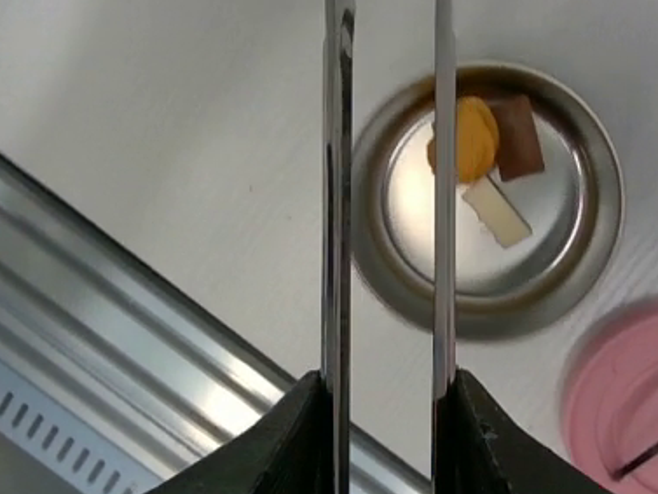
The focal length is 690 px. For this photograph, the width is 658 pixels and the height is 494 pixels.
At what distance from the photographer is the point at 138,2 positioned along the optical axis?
1.200ft

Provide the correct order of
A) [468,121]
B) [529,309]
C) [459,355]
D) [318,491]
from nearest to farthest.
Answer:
1. [318,491]
2. [468,121]
3. [529,309]
4. [459,355]

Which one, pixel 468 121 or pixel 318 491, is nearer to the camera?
pixel 318 491

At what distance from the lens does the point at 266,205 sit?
36.5 cm

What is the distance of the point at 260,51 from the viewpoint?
0.35m

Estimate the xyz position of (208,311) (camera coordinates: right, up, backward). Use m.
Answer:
(-0.065, -0.036, -0.383)

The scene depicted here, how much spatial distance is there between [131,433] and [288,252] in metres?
0.14

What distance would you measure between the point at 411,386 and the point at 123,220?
0.18m

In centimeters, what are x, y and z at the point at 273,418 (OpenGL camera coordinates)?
(-0.9, -2.8, -11.1)

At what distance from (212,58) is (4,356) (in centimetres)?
20.9

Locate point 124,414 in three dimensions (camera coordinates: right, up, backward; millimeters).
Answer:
(-115, -96, -398)

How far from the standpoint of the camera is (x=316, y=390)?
0.13m

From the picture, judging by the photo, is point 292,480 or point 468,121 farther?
point 468,121

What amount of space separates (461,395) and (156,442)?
0.31m

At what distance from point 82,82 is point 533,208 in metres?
0.24

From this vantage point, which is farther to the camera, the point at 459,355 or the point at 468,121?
the point at 459,355

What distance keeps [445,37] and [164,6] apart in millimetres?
144

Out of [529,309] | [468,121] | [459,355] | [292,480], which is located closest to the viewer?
[292,480]

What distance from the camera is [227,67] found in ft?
1.18

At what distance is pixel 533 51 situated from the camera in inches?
12.74

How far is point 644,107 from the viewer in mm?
315

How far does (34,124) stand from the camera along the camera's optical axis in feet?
1.28

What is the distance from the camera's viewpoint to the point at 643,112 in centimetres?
31.5
